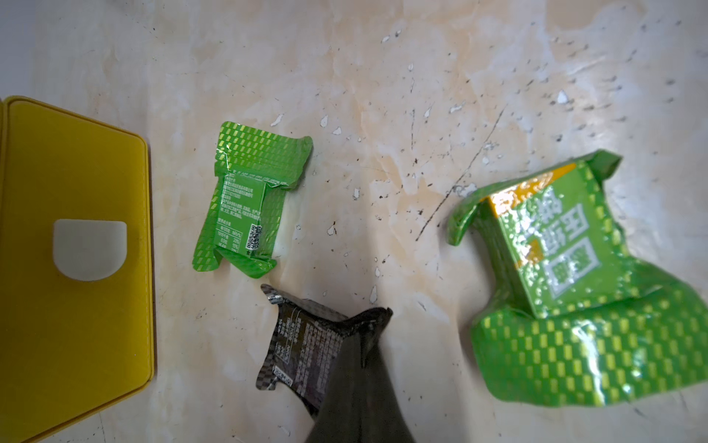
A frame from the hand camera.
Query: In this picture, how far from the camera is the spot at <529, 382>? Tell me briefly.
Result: Around 82 mm.
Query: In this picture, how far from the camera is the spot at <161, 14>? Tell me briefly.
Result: Around 235 mm.
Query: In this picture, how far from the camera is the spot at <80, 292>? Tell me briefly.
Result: Around 159 mm.
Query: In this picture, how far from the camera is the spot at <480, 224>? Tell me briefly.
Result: Around 102 mm.
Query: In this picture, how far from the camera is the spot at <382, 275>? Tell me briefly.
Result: Around 123 mm.
